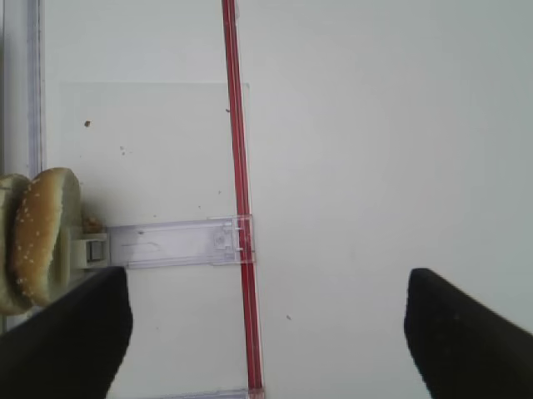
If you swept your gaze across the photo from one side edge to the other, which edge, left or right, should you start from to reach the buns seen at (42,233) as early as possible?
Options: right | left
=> left
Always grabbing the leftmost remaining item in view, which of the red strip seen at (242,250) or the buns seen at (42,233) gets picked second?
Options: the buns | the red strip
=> the red strip
